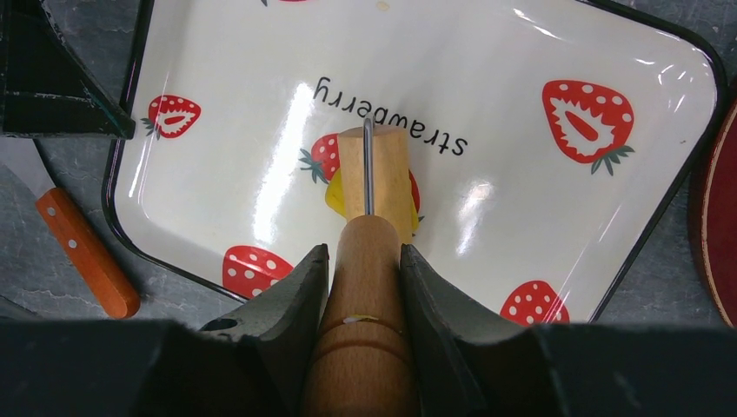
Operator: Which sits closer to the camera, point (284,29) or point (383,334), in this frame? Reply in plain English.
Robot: Of point (284,29) and point (383,334), the one in front from the camera's view is point (383,334).
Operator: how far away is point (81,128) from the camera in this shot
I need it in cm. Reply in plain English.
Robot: Relative to the camera, point (81,128) sits at a depth of 23.3 centimeters.
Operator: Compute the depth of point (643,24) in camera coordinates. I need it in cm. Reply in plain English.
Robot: Point (643,24) sits 21.5 centimeters from the camera.
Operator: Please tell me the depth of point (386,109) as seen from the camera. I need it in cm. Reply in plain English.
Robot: The depth of point (386,109) is 24.8 centimeters.
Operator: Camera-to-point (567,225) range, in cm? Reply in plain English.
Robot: The range from the camera to point (567,225) is 24.9 centimeters.
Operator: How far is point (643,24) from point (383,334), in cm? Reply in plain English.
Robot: The straight-line distance between point (643,24) and point (383,334) is 23.9 centimeters.
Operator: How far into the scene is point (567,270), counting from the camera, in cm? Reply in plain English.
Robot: The range from the camera to point (567,270) is 25.6 centimeters.
